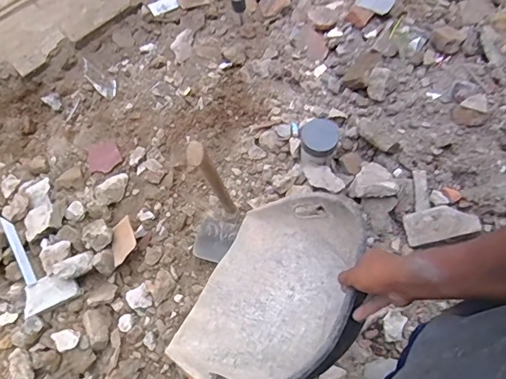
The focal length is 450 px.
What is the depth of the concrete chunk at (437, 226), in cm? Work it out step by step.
Endpoints: (405, 233), (477, 216)
Physical span ≈ 23.3 cm
Apparent span = √((477 − 405)² + (233 − 216)²) = 74 px
Distance from the camera = focal length × physical span / apparent span = 450 × 23.3 / 74 = 141.7 cm
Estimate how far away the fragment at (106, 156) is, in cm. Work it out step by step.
Endpoints: (87, 158), (122, 158)
Physical span ≈ 12.4 cm
Apparent span = 122 − 87 = 35 px
Distance from the camera = focal length × physical span / apparent span = 450 × 12.4 / 35 = 159.4 cm
